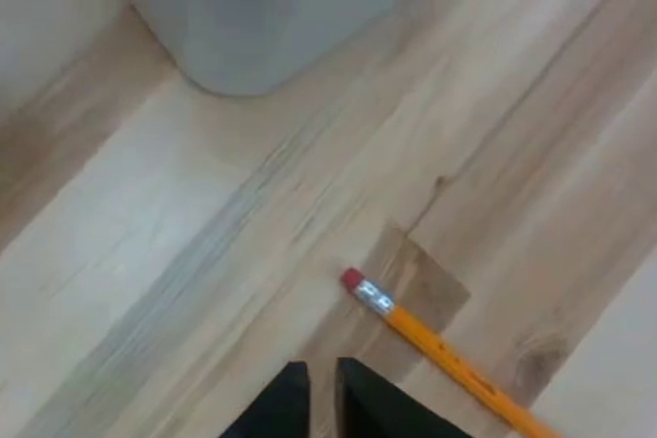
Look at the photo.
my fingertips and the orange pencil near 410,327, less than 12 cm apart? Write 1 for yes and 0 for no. 1
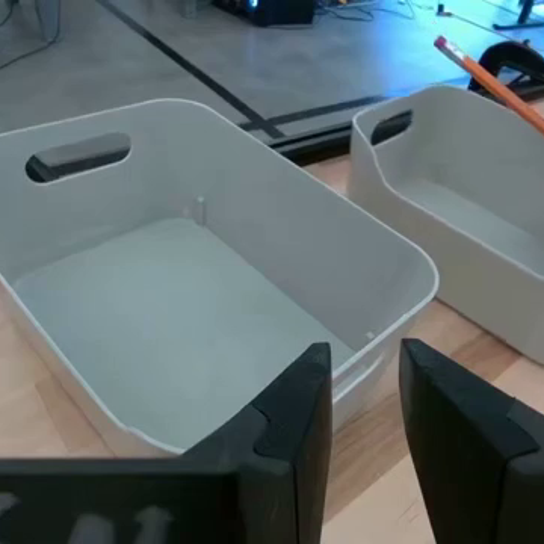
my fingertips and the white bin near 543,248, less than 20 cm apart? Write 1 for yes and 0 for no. 0
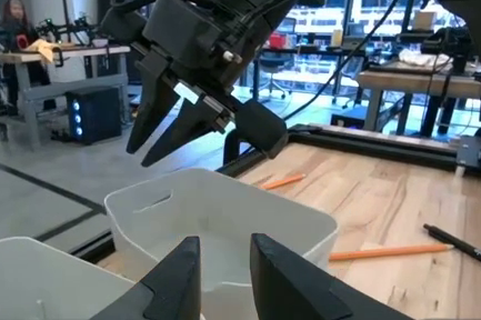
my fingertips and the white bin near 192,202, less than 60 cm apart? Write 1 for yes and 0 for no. 1
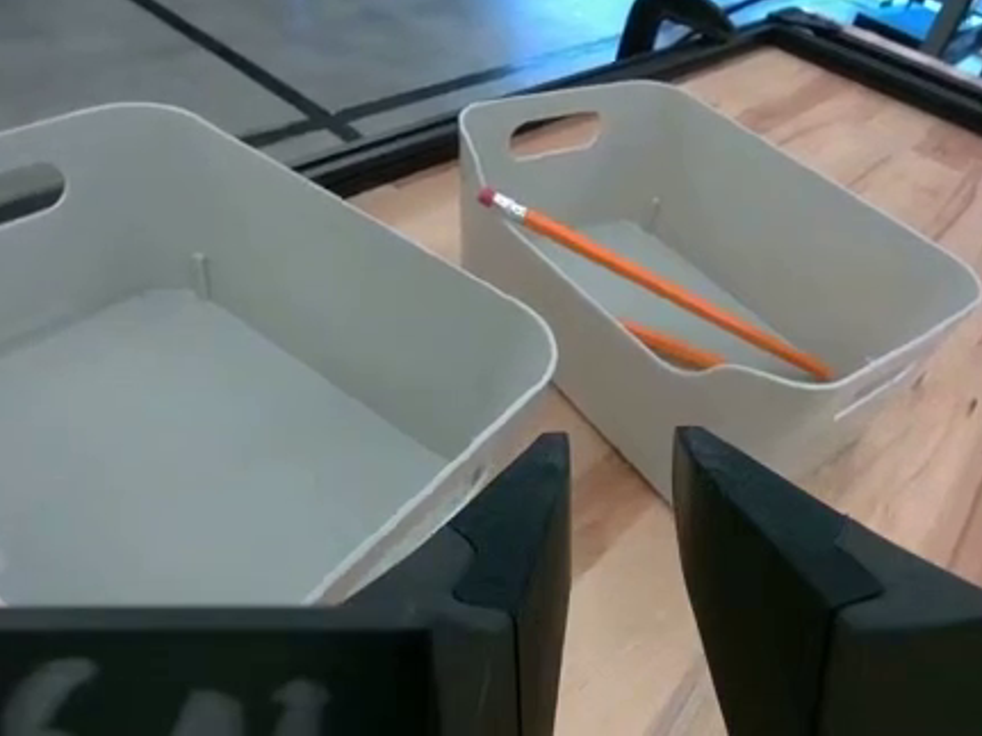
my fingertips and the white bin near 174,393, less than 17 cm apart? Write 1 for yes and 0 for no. 0
